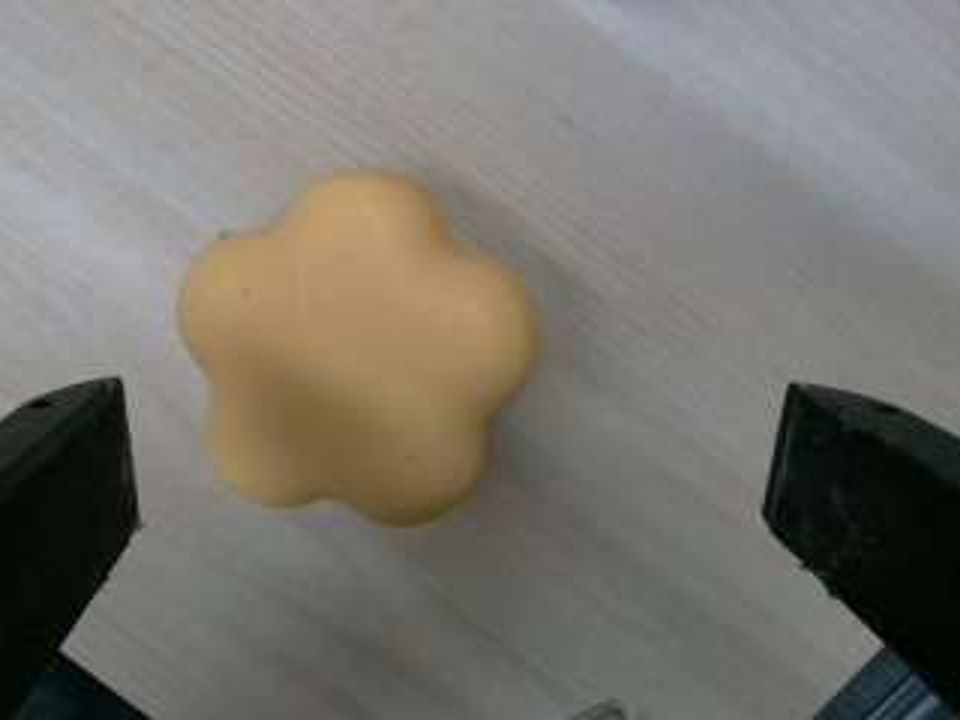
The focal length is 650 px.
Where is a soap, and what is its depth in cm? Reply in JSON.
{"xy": [358, 346], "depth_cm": 10.9}
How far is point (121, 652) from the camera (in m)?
0.161
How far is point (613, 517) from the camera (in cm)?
14.2
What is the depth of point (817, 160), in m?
0.129
